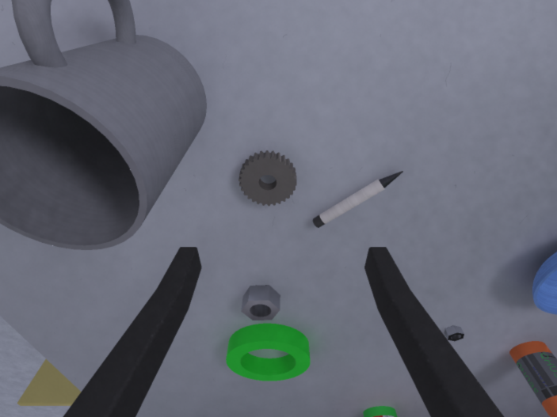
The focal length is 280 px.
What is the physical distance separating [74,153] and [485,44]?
0.26 meters

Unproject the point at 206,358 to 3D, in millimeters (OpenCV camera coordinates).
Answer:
(-109, 229, 432)

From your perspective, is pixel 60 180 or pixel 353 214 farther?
pixel 353 214

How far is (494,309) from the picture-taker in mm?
348

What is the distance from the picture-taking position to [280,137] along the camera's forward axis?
21.7cm

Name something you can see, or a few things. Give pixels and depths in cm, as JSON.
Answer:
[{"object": "nut", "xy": [261, 297], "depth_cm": 31.0}, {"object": "pen", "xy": [354, 200], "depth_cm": 24.0}, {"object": "bottle", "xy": [543, 376], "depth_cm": 36.1}, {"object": "mug", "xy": [68, 156], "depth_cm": 16.3}, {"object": "gear", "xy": [268, 167], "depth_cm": 22.1}]

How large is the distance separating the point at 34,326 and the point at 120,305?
141 mm

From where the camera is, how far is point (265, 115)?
207mm

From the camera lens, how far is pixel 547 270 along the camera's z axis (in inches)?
10.53

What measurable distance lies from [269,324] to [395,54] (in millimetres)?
325

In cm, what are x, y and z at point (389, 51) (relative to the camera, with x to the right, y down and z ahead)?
(7.1, -10.1, 18.1)

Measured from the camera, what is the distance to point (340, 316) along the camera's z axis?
0.36 meters

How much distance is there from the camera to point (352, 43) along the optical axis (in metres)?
0.18

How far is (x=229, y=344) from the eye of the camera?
38.4cm

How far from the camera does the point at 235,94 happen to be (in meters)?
0.20

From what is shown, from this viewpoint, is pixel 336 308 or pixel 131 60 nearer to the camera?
pixel 131 60

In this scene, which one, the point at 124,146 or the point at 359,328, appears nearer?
the point at 124,146

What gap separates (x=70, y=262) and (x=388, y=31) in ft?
1.18
